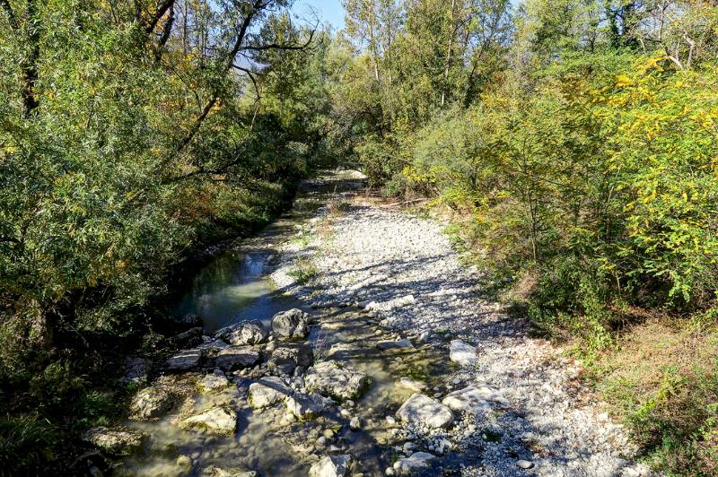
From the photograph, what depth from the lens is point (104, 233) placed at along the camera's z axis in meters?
5.27

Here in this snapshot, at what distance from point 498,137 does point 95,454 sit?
10.1 metres

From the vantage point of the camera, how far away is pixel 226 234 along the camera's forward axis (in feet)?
63.0

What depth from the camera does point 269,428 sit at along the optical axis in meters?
6.75

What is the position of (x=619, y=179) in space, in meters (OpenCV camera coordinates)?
(4.39, -0.99, 6.51)

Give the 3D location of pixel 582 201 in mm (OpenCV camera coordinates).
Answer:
(4492, -750, 7789)

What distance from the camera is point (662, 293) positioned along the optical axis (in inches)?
299

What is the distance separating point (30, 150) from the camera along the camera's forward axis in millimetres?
5090

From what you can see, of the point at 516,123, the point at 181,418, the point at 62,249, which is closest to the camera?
the point at 62,249

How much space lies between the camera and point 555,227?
8383mm

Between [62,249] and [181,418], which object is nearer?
[62,249]

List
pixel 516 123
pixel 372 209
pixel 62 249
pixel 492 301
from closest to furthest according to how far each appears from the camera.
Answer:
pixel 62 249 → pixel 516 123 → pixel 492 301 → pixel 372 209

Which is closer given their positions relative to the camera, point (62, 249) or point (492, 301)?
point (62, 249)

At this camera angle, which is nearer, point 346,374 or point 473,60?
point 346,374

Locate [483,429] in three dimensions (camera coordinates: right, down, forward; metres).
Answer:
(2.04, 3.15, 6.36)

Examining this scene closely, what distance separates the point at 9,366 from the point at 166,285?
3887 millimetres

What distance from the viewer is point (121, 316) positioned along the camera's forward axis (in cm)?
881

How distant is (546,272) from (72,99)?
31.1 ft

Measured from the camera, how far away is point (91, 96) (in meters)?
6.57

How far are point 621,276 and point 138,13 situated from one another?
12.3 metres

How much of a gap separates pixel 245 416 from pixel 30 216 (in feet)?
15.2

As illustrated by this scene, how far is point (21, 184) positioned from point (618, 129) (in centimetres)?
862

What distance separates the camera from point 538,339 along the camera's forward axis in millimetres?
8758
